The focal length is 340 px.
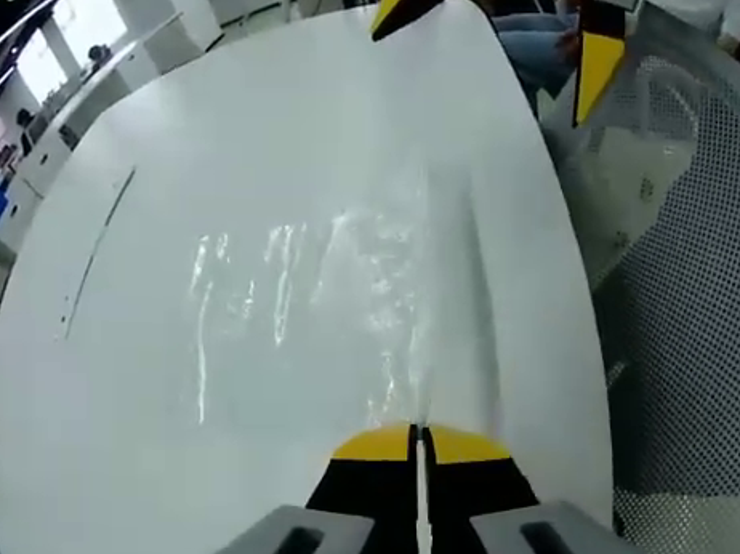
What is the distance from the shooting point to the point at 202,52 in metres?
2.95

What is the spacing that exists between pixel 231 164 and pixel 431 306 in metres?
0.29

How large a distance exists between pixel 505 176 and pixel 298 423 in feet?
0.82

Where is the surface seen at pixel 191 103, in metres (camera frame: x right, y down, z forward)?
(-0.345, -0.314, 0.509)

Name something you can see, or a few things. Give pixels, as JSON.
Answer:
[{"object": "clear plastic zip bag", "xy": [314, 301]}, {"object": "white table", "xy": [135, 410]}, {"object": "white mesh office chair", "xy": [735, 314]}]

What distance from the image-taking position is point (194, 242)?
0.31 meters

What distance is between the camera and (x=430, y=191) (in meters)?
0.27

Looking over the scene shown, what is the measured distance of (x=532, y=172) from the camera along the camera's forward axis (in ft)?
0.84

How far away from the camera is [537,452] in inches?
6.43

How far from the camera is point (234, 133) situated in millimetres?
396

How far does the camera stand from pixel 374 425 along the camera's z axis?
0.20m

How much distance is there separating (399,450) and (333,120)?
34.8cm

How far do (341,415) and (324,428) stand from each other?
0.59 inches

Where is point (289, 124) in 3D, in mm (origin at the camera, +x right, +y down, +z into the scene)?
(-102, -181, 371)

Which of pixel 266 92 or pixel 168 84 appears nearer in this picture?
pixel 266 92

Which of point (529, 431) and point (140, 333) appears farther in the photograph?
point (140, 333)

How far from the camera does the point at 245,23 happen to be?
3339 mm

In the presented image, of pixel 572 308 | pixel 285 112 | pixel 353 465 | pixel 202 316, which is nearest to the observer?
pixel 353 465
